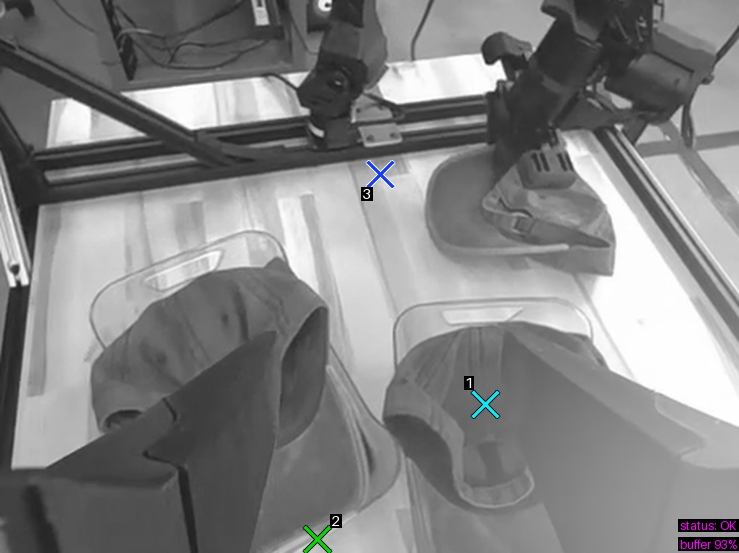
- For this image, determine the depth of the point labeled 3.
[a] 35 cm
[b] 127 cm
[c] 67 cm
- [c] 67 cm
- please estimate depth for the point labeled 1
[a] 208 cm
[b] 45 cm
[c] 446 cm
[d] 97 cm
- [b] 45 cm
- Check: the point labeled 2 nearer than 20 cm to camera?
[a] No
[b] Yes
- [a] No
